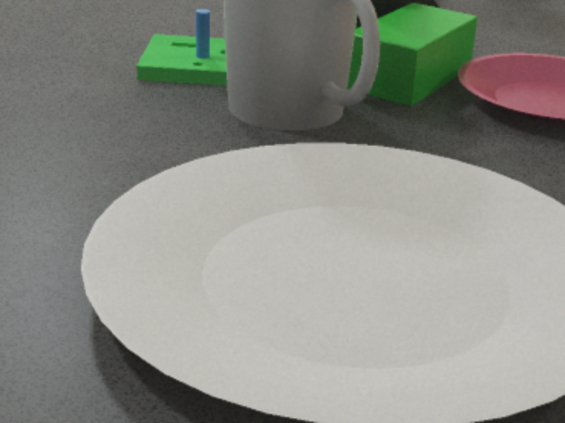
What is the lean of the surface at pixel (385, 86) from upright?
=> 0°.
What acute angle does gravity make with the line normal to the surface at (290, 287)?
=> 0°.
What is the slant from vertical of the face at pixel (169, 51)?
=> 89°.
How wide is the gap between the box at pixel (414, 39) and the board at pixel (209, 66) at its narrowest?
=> 70mm.
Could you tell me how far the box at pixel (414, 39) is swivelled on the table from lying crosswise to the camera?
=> 57°.
